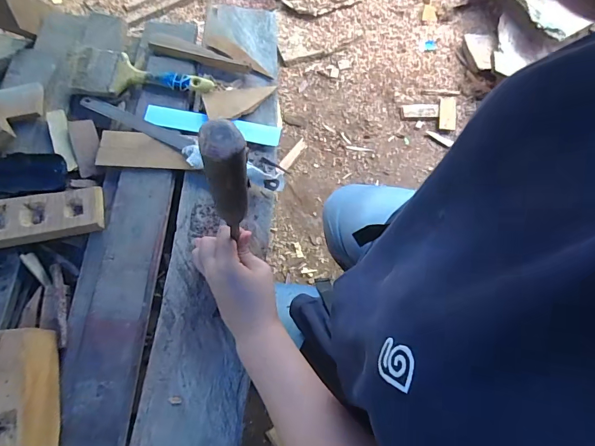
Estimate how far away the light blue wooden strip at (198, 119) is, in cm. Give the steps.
Opposite edges: (144, 114), (280, 137)
Actual span across the view ~ 19.2 cm
Span in pixels = sqrt((280 - 144)**2 + (137 - 114)**2) = 138 px
Focal length ~ 390 px
Distance from the camera = focal length * actual span / span in pixels = 390 * 19.2 / 138 = 54.3 cm
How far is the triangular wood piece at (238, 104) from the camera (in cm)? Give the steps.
Opposite edges: (201, 95), (276, 88)
Actual span across the view ~ 11.0 cm
Span in pixels = sqrt((276 - 201)**2 + (95 - 88)**2) = 75 px
Distance from the camera = focal length * actual span / span in pixels = 390 * 11.0 / 75 = 57.2 cm
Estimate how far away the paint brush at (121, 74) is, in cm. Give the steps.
Opposite edges: (71, 68), (215, 87)
Actual span across the view ~ 20.7 cm
Span in pixels = sqrt((215 - 71)**2 + (87 - 68)**2) = 145 px
Distance from the camera = focal length * actual span / span in pixels = 390 * 20.7 / 145 = 55.7 cm
